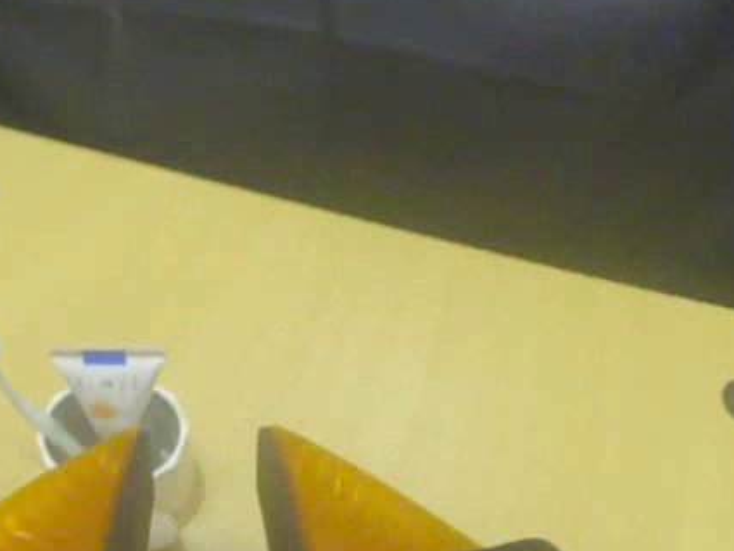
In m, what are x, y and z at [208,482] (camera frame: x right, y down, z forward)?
(-0.140, 0.237, 0.497)

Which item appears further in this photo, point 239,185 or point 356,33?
point 239,185

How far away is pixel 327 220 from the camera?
0.842 m

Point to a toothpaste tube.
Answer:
(106, 382)

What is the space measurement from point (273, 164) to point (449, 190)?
0.239 m

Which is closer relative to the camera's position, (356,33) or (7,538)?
(7,538)

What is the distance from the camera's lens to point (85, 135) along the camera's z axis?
0.766 m

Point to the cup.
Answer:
[171, 451]

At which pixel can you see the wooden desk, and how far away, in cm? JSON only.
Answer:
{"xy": [484, 373], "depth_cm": 65.7}

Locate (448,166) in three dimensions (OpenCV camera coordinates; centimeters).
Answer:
(10.3, -14.6, 66.4)

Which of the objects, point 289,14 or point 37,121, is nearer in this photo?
point 289,14

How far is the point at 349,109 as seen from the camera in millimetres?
642

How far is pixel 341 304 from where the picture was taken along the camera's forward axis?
0.716 metres

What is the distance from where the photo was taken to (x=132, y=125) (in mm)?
731

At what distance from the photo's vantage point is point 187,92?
2.225 feet

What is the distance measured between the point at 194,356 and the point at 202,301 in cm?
9.7

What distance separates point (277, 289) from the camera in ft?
2.359

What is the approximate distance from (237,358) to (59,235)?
36.6 cm

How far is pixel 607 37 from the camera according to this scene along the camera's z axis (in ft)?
1.702
